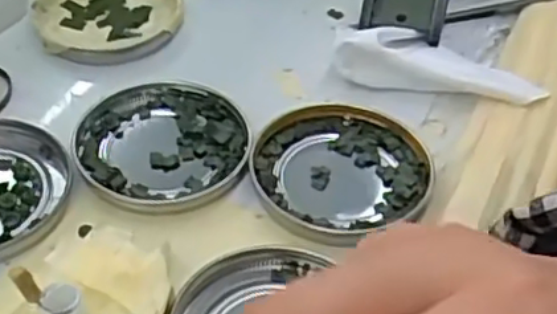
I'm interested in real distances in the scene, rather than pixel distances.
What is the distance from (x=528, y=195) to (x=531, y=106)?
0.055 meters

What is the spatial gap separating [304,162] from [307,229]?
0.141ft

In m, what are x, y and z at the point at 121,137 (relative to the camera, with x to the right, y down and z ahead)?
(-0.074, -0.009, 0.375)

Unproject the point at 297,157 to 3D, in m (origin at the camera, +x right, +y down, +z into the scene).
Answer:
(0.008, 0.000, 0.365)

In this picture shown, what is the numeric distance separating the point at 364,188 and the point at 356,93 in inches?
2.73

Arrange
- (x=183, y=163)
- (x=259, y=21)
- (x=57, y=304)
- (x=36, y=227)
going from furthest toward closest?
(x=259, y=21) → (x=183, y=163) → (x=36, y=227) → (x=57, y=304)

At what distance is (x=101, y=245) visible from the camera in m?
0.286

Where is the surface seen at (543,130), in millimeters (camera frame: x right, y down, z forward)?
(124, -12, 381)

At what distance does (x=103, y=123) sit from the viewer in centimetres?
37.7

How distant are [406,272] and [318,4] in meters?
0.307

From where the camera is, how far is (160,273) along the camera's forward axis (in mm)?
275

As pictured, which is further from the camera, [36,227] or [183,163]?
[183,163]

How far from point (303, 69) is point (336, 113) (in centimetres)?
8.8

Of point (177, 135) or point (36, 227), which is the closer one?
point (36, 227)

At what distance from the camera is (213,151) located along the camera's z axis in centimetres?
36.6

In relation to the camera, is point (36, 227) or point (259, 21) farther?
point (259, 21)

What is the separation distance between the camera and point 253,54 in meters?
0.477

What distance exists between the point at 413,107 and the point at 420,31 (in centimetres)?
4.5

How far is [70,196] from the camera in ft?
1.130

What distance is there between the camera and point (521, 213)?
255mm

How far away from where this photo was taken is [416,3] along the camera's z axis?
439mm

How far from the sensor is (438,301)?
16.8cm

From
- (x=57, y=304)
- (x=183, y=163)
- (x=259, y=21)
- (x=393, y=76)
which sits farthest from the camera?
(x=259, y=21)
